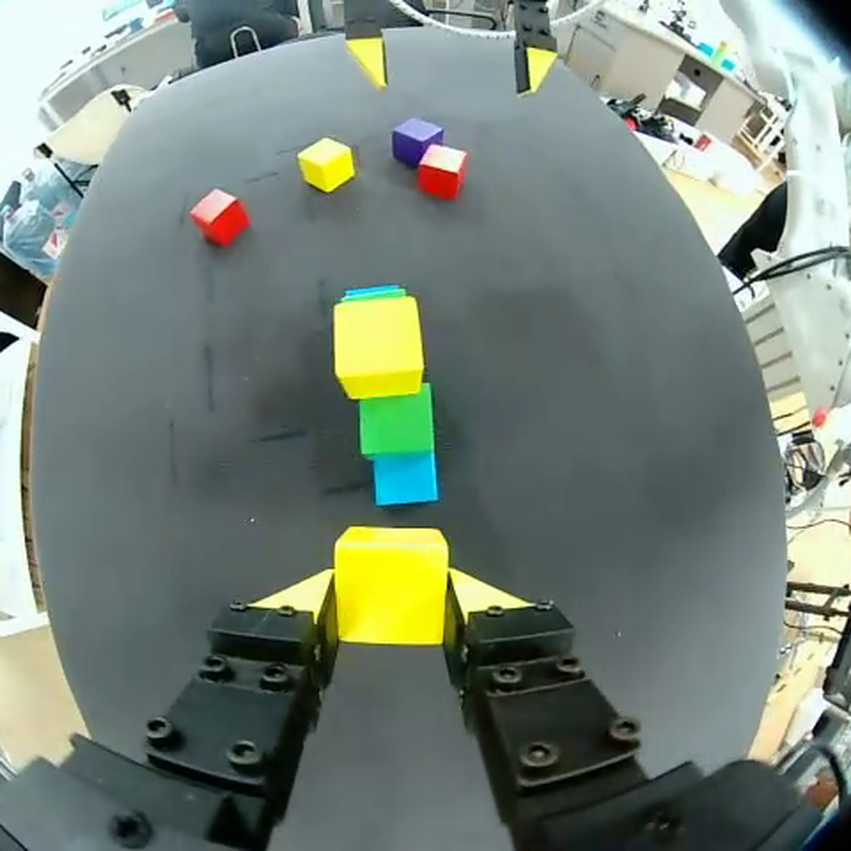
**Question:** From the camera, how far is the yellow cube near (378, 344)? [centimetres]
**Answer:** The distance between the lens and the yellow cube near (378, 344) is 13 centimetres.

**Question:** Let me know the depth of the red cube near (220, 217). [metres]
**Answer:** The estimated depth of the red cube near (220, 217) from the camera is 0.22 metres.

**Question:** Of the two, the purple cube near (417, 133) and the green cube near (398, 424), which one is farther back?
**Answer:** Given the purple cube near (417, 133) and the green cube near (398, 424), the farther one from the lens is the purple cube.

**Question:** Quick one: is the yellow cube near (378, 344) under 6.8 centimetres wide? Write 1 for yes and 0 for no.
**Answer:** 1

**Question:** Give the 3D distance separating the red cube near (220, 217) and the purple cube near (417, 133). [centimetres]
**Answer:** A straight line from the red cube near (220, 217) to the purple cube near (417, 133) would be 17 centimetres long.

